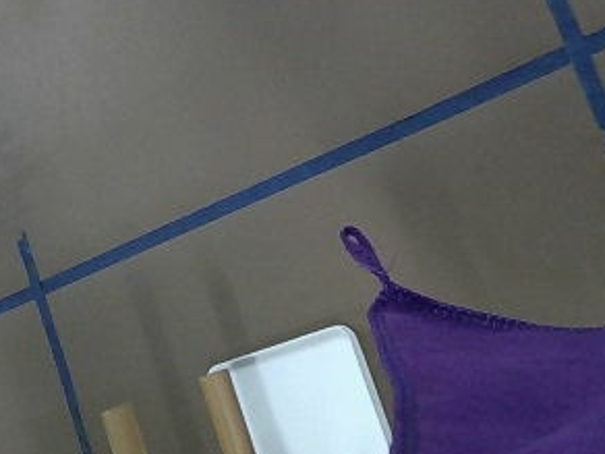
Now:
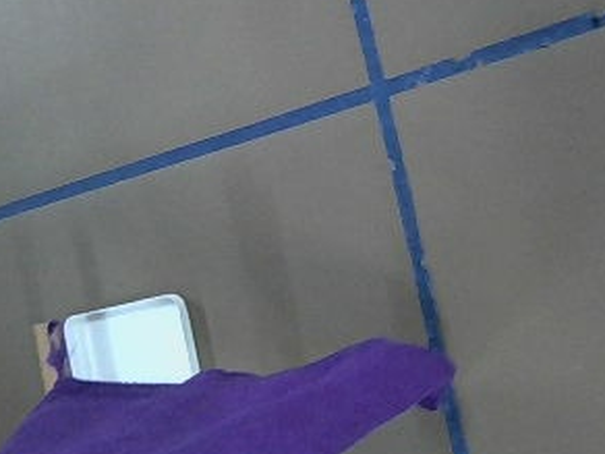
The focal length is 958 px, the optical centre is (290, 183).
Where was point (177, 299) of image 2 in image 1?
[345, 331]
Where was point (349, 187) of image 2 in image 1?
[551, 170]
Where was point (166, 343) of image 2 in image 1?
[343, 383]
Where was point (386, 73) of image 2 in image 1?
[584, 29]
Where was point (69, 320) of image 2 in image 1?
[214, 370]
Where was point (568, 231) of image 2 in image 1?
out of view
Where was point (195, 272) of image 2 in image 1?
[363, 295]
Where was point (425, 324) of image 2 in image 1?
out of view
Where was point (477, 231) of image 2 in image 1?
out of view
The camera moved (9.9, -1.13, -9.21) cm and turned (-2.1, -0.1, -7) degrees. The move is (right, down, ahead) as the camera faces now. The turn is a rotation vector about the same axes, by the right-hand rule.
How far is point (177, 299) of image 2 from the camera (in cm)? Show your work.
Match in image 1: (345, 331)
Lens distortion: small
Without the rotation = (345, 331) rotated by (2.1, 0.1, 7) degrees = (330, 301)
Disparity in x = 330 - 177 = 153 px
Pixels from centre = 330 - 290 = 40 px
Depth = (focal length × move right - pixels from centre × move ahead) / disparity = (958 × 9.9 - 40 × (-9.21)) / 153 = (9484.2 - (-368.4)) / 153 = 9852.6 / 153 = 64.4 cm
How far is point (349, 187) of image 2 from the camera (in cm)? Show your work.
Match in image 1: (551, 170)
Lens distortion: small
Without the rotation = (551, 170) rotated by (2.1, 0.1, 7) degrees = (555, 167)
Disparity in x = 555 - 349 = 206 px
Pixels from centre = 555 - 290 = 265 px
Depth = (focal length × move right - pixels from centre × move ahead) / disparity = (958 × 9.9 - 265 × (-9.21)) / 206 = (9484.2 - (-2440.65)) / 206 = 11924.85 / 206 = 57.9 cm
